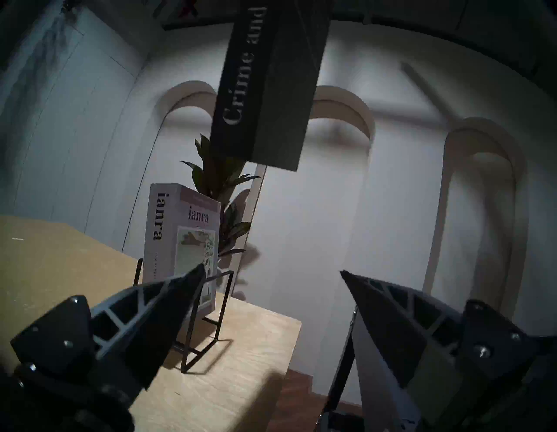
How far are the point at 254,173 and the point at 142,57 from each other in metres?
2.028

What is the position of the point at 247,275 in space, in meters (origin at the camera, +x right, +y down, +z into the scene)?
(-0.227, 0.484, 1.705)

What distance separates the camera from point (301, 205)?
1.679 metres

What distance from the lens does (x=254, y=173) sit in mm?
1598

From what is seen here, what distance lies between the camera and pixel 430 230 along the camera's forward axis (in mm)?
1268

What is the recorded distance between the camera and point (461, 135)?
1464mm

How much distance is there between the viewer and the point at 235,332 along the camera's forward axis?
0.438 m

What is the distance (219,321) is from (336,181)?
1454 mm

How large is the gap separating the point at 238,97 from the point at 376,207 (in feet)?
4.612

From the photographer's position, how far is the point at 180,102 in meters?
2.127

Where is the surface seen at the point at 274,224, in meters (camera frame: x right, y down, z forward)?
(-0.012, 0.067, 1.710)

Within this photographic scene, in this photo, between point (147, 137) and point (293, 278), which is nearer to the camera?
point (293, 278)

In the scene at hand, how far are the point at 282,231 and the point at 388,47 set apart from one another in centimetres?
178.3

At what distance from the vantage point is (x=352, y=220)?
1565 mm

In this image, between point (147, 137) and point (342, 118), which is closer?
point (342, 118)

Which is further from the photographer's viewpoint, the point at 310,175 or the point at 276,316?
the point at 310,175

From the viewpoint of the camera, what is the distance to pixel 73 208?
177.3 centimetres

